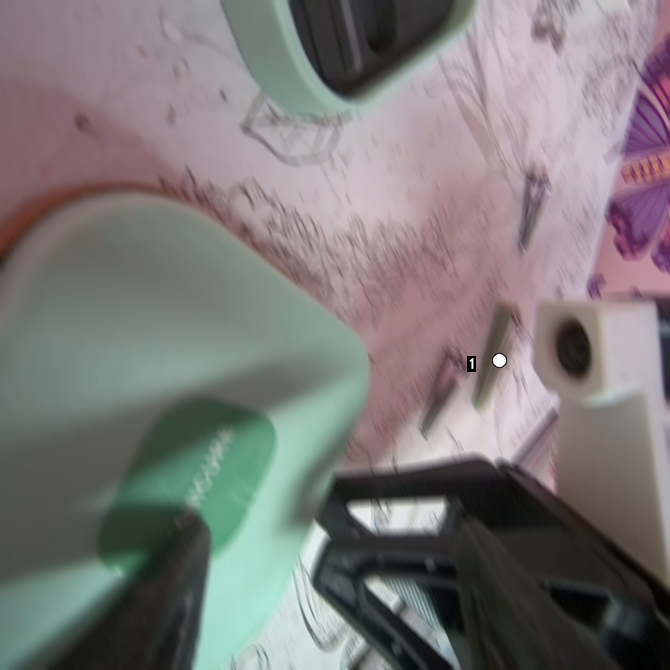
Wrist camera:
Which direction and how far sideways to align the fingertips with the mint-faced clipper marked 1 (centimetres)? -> I'd say 13cm to the right.
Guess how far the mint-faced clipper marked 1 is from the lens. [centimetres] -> About 29cm.
